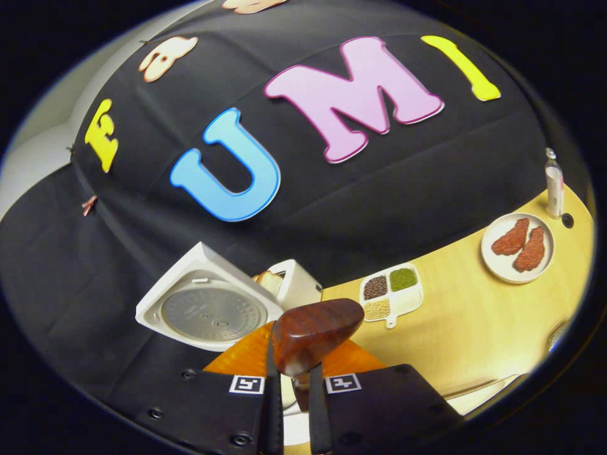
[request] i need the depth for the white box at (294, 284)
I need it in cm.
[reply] 49
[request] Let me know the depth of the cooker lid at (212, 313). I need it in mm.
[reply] 299
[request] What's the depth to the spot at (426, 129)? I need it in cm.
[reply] 37
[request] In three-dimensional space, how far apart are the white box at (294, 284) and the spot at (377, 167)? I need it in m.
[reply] 0.39
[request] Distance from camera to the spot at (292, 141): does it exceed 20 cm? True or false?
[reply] true
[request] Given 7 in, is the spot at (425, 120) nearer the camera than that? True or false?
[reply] false
